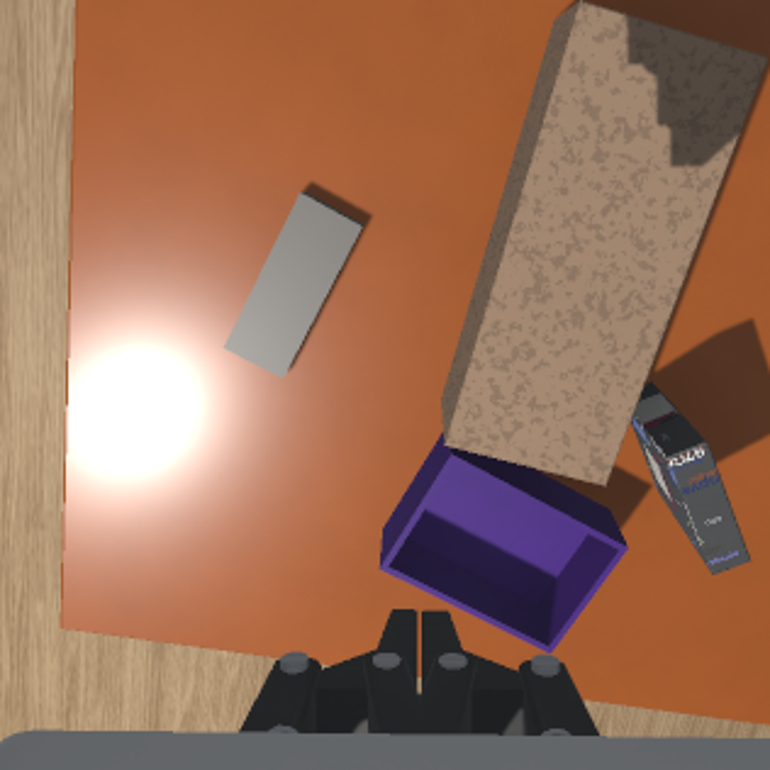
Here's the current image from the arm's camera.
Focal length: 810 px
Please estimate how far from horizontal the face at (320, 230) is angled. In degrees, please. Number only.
0
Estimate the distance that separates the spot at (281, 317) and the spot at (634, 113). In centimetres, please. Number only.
18.5
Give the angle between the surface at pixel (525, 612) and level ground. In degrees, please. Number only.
89
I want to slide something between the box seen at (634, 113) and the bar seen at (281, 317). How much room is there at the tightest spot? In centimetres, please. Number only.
6.0
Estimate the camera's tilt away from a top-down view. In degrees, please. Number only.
18
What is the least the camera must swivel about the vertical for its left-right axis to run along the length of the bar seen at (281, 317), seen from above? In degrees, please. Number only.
62
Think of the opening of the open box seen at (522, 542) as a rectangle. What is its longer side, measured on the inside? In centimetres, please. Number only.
9.4
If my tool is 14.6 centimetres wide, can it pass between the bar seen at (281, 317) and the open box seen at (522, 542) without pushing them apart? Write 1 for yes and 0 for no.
0
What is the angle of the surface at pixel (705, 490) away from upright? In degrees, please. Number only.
90
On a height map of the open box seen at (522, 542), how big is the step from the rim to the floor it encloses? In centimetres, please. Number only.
3.9
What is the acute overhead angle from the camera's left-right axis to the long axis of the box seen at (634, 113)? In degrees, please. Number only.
75
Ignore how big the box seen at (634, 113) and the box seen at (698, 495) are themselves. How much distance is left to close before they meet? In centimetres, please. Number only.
1.2
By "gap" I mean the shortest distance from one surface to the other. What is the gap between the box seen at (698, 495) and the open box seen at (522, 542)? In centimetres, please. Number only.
2.7
